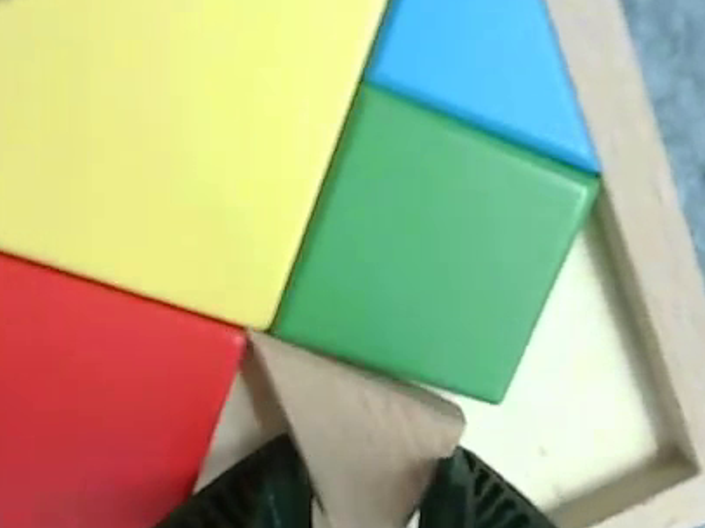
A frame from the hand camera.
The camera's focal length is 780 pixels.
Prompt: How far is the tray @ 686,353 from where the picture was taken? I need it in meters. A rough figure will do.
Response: Roughly 0.12 meters from the viewpoint.

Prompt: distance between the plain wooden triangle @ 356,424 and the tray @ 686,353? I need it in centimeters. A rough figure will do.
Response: Straight line: 5 centimeters.

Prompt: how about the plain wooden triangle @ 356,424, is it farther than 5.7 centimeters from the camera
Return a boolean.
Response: True

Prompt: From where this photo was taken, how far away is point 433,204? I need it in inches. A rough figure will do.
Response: The depth is 4 inches.

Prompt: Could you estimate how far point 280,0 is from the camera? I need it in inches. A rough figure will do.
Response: Approximately 4 inches.

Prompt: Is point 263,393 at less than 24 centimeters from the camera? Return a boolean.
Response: True

